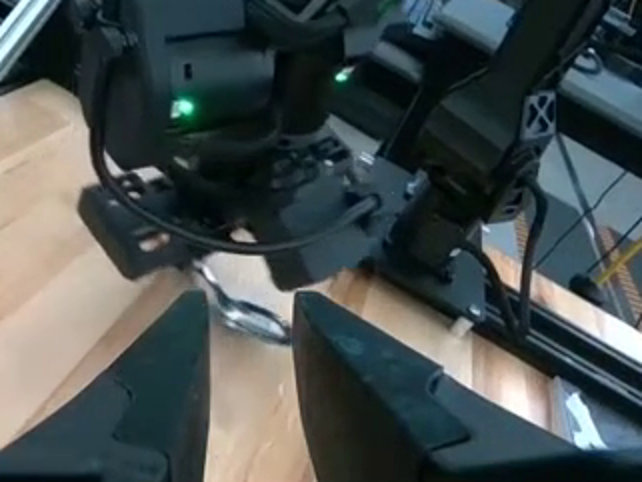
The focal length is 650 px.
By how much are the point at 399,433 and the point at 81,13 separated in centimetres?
24.1

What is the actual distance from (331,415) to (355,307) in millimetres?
416

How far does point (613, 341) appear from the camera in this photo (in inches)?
26.30

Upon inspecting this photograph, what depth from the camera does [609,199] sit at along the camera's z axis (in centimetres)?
394.6

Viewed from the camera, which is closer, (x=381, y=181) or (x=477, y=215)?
(x=477, y=215)

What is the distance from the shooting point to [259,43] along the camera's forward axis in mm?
261

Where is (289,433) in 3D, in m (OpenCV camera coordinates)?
(-0.020, 0.107, 0.369)

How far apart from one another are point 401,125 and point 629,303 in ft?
8.146

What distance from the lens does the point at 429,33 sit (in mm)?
944

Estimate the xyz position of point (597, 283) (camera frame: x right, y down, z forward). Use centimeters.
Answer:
(46.9, 7.0, 123.4)

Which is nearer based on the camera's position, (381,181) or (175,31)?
(175,31)

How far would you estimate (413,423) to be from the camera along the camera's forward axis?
2.61 inches

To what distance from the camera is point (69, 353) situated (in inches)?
12.91

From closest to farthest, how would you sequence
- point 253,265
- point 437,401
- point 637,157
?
1. point 437,401
2. point 253,265
3. point 637,157

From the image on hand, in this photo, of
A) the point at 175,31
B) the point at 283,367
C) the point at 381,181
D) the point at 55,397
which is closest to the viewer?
the point at 175,31

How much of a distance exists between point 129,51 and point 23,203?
8.35 inches

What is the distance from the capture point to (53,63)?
20.86 inches

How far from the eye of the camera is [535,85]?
46.0 centimetres

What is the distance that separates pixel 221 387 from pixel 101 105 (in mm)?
182

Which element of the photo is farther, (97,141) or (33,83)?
(33,83)

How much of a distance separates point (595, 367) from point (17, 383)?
1.550 ft

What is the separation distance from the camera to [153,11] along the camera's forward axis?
8.89 inches

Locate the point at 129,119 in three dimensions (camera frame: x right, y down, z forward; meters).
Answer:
(-0.077, -0.049, 0.247)
